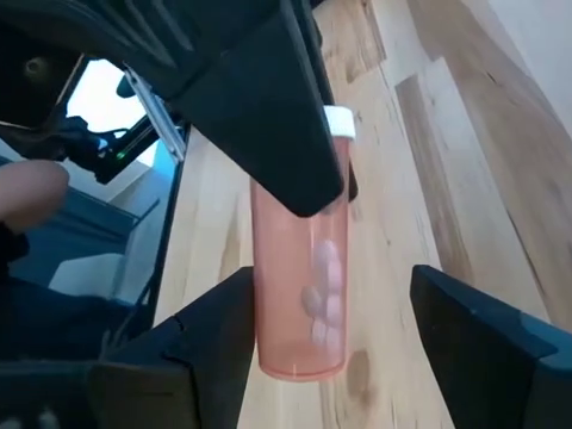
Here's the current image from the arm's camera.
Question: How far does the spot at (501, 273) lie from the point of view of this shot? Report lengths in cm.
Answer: 20.1cm.

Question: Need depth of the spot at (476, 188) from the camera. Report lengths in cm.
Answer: 23.2cm.

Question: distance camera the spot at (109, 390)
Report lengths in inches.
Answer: 1.5in.

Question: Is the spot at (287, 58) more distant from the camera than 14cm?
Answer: No.

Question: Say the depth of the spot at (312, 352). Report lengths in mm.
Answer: 93mm.

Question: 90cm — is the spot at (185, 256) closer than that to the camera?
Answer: Yes.

